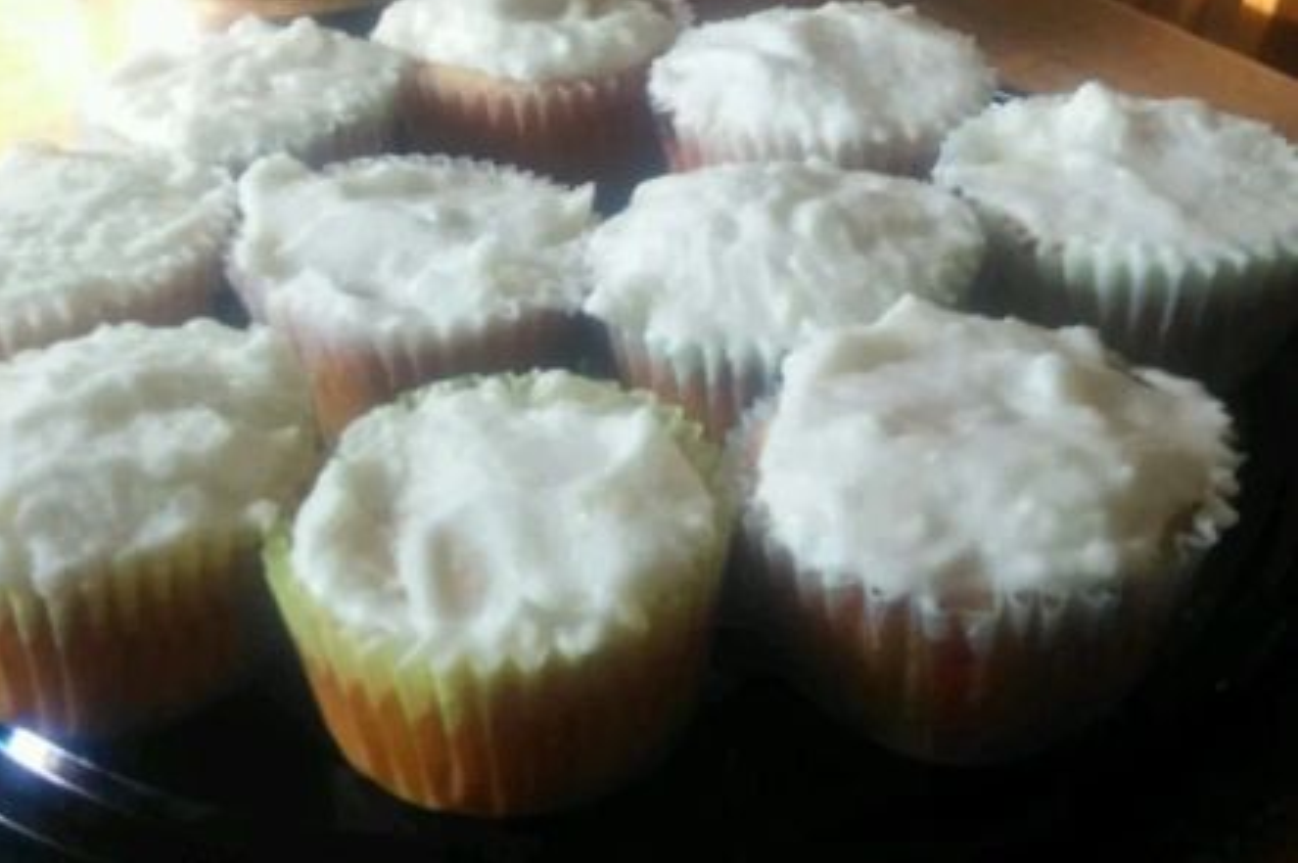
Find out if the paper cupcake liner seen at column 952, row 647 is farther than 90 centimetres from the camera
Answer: No.
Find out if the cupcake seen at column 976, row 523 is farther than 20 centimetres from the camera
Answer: Yes.
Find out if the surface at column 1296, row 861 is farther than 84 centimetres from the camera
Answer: No.
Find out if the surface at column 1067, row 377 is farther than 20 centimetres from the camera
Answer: Yes.
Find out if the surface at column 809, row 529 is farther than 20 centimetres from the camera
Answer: Yes.
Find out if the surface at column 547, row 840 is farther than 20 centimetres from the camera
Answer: Yes.
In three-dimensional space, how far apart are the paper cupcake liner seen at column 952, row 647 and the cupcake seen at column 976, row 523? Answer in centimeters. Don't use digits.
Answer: Two centimetres.
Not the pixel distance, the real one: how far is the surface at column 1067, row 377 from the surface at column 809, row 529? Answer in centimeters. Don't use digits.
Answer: Five centimetres.
